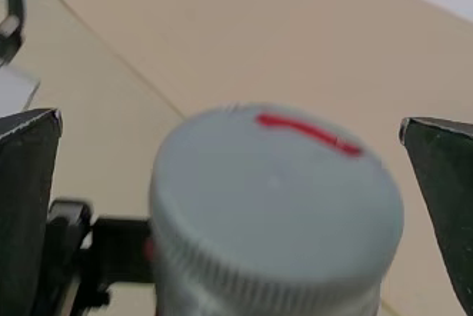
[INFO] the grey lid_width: 4 cm
